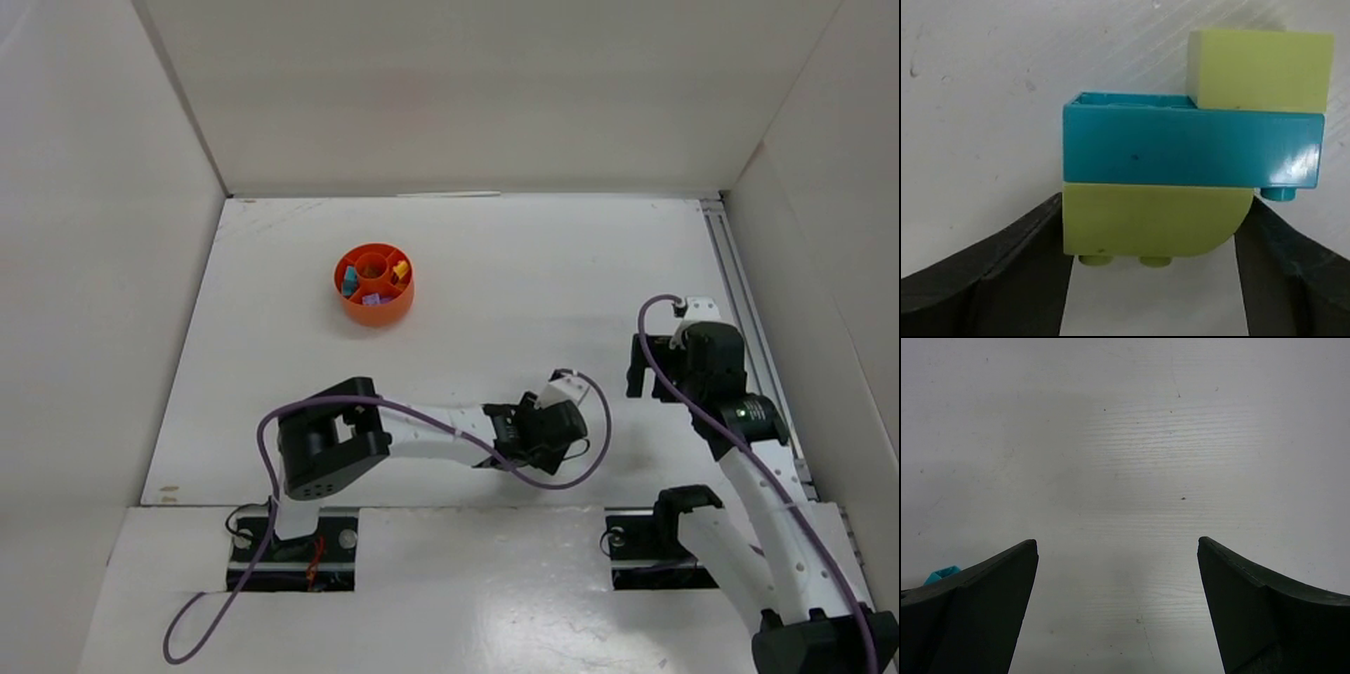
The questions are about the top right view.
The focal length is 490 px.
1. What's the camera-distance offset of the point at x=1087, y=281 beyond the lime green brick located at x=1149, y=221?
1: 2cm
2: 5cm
2
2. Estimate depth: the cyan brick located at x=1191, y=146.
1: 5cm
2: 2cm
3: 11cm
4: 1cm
3
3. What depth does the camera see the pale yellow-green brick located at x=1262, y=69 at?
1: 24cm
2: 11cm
2
